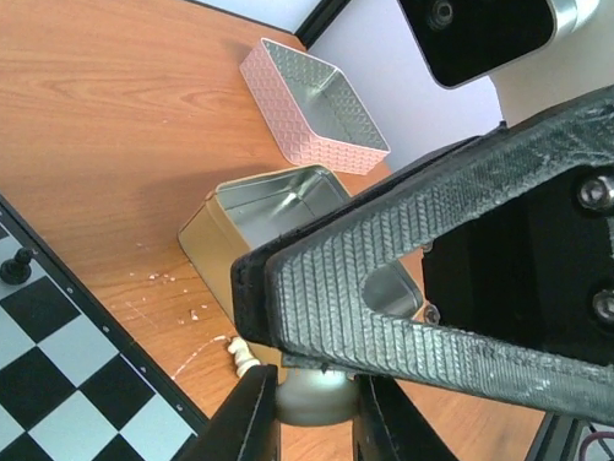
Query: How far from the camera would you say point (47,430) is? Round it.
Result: 24 centimetres
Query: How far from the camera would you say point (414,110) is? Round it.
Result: 80 centimetres
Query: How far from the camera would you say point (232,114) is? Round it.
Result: 55 centimetres
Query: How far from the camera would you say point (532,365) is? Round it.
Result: 8 centimetres
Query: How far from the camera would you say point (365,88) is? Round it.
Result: 85 centimetres
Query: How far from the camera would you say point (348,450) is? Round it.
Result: 38 centimetres
